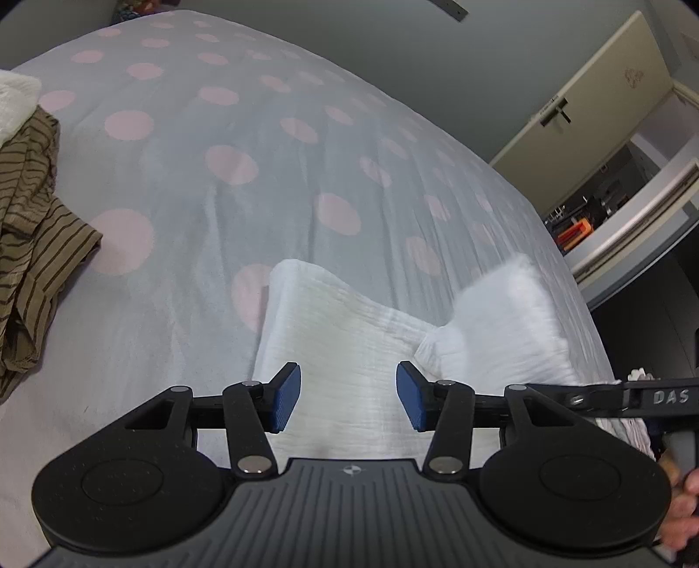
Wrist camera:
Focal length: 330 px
**Estimate the distance between the camera and the garment at column 344, row 331. Measure in cm.**
30.8

**whether the open door at column 599, row 114 is farther from the viewer than point column 484, row 174**
Yes.

**Which sits in front relative to the camera, point column 467, row 95 or point column 210, row 364?**
point column 210, row 364

**Determine the distance from the open door at column 599, row 114 to the garment at column 344, row 331. Measure in cm.**
226.7

